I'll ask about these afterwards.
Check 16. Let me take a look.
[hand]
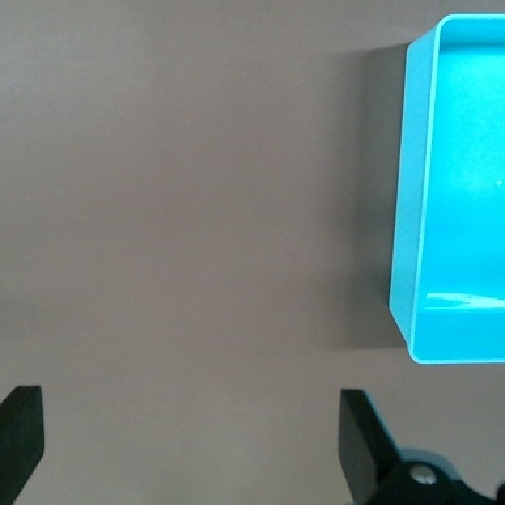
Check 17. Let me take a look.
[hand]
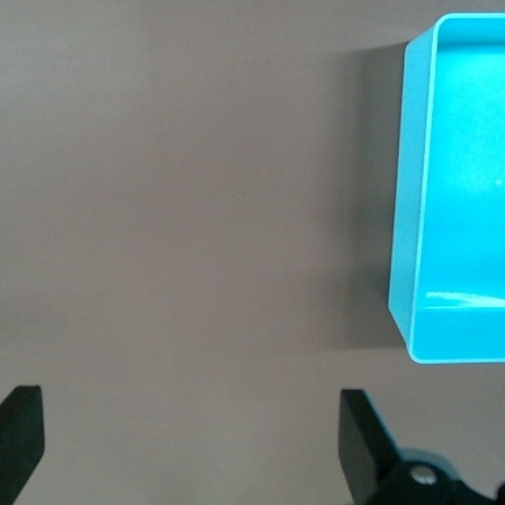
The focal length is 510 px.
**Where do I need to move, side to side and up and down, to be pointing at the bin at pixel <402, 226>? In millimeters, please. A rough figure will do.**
177 millimeters to the right; 12 millimeters up

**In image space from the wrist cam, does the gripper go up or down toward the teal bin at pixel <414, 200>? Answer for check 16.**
Up

